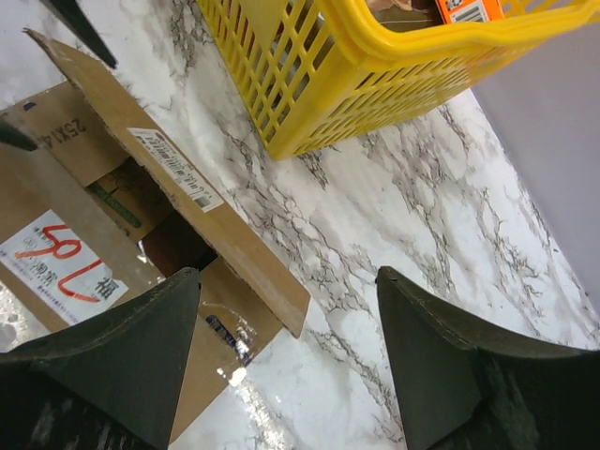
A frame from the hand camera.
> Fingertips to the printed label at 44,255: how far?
Estimated at 18.5cm.
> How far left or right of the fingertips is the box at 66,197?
My estimate is 15.5cm to the left.
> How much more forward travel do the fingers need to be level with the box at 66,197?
9.6cm or so.
